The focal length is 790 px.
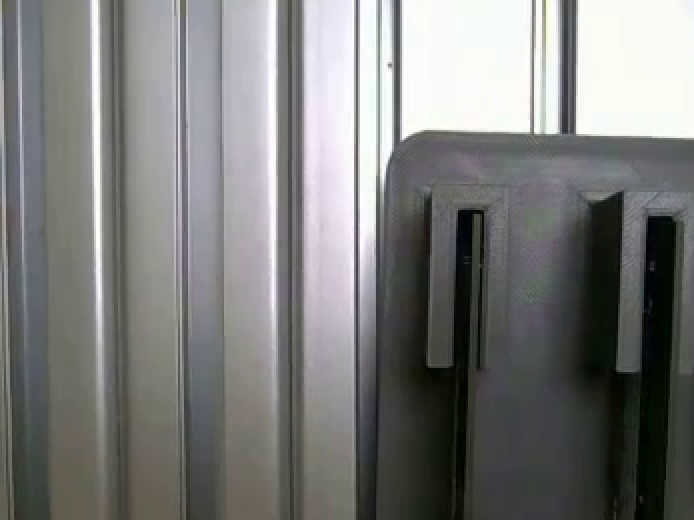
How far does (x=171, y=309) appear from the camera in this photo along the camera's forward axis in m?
0.182

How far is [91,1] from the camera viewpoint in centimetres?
18.7

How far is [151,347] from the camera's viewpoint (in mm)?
181

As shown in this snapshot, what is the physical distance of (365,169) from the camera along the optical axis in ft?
0.595

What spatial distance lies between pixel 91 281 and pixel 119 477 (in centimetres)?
4.5

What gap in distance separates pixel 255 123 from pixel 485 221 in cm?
6.1

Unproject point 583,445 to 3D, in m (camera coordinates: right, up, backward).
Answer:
(0.051, -0.040, -0.165)

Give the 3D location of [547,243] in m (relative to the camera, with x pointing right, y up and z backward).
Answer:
(0.043, 0.004, -0.169)

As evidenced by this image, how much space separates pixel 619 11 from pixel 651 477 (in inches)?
4.09

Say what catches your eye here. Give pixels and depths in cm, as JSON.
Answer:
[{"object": "grey holder", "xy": [559, 197], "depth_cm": 17.0}, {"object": "desk", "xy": [57, 257], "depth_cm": 18.4}, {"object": "ram", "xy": [465, 415], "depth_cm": 15.6}]

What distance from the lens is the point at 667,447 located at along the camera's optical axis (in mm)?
141

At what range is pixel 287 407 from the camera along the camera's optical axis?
0.179 meters

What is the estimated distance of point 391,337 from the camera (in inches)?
6.79

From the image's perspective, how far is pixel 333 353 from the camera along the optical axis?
0.178 metres

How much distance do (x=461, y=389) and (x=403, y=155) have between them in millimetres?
53
